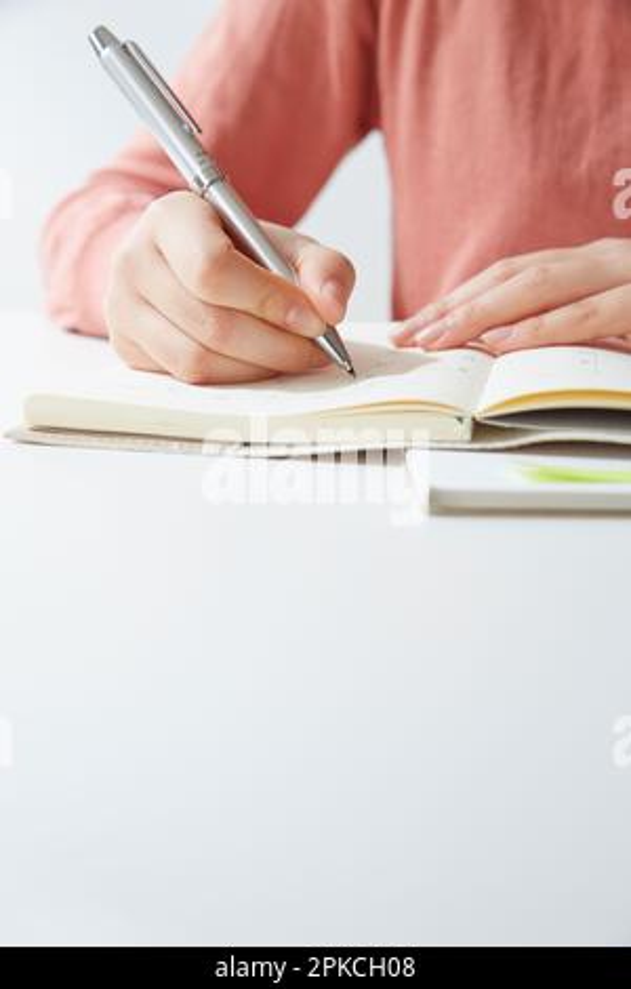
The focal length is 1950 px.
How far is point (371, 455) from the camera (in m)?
0.56
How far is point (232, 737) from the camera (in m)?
0.40
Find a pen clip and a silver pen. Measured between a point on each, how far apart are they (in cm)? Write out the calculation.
Pen clip: pixel (163, 87), depth ≈ 62.6 cm
Silver pen: pixel (196, 163), depth ≈ 61.5 cm
Offset in the image plane ≈ 2.9 cm
Depth offset = 62.6 − 61.5 = 1.1 cm
Total distance = √(offset in the image plane² + depth offset²) = √(2.9² + 1.1²) = 3.1 cm
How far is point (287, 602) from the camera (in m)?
0.46
